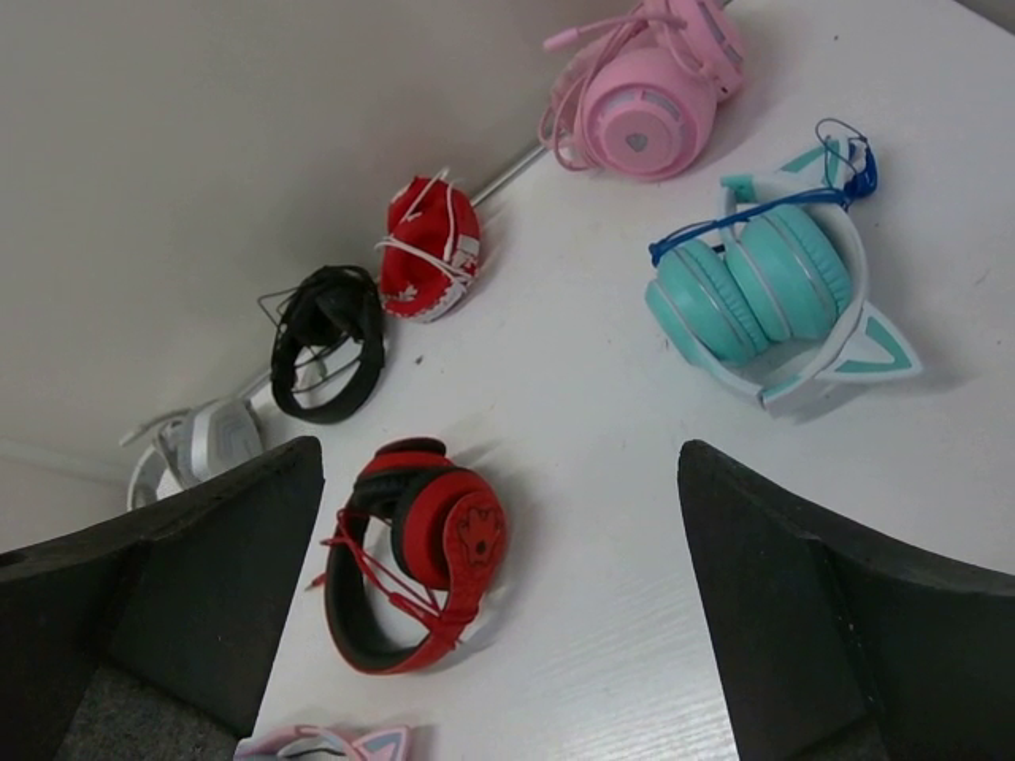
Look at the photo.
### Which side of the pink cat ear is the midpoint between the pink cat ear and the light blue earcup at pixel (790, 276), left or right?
right

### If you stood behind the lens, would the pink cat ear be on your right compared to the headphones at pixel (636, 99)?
no

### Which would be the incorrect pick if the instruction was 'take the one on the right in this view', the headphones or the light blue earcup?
the headphones

